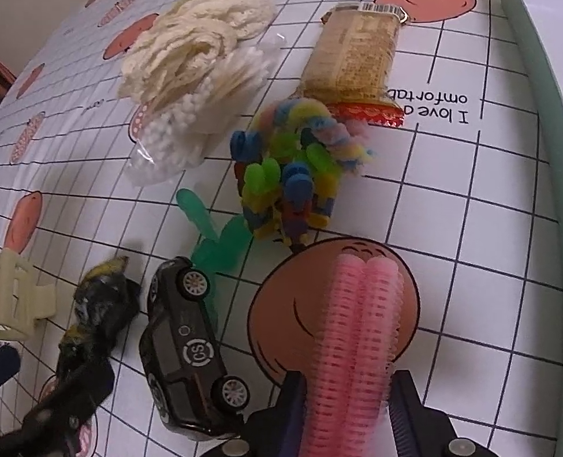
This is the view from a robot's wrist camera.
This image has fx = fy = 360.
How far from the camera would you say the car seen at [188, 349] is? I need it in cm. 11.7
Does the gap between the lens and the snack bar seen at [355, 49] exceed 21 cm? no
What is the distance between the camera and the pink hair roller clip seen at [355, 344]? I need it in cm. 10.8
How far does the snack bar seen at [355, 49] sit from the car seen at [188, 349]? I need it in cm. 14.4
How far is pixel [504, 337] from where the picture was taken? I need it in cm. 10.9
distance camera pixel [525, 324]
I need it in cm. 10.8
